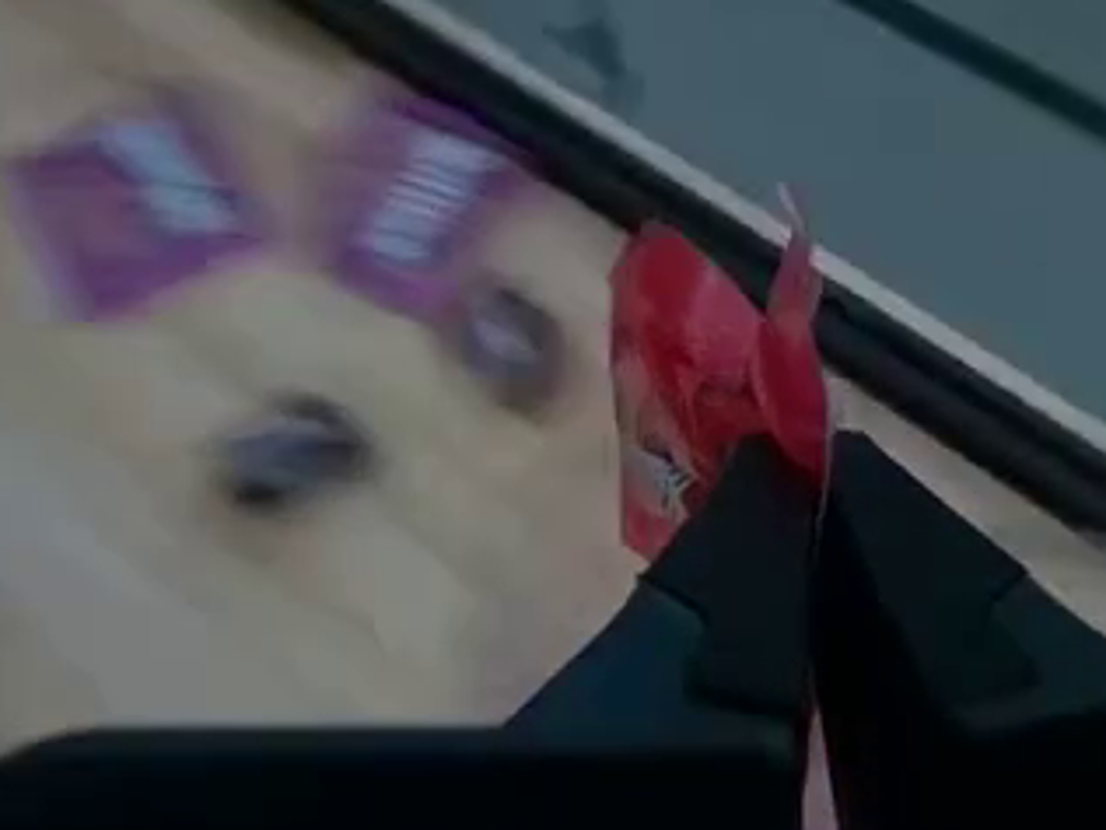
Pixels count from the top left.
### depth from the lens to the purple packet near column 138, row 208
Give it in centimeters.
Approximately 40.8cm

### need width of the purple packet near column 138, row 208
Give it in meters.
Approximately 0.072m

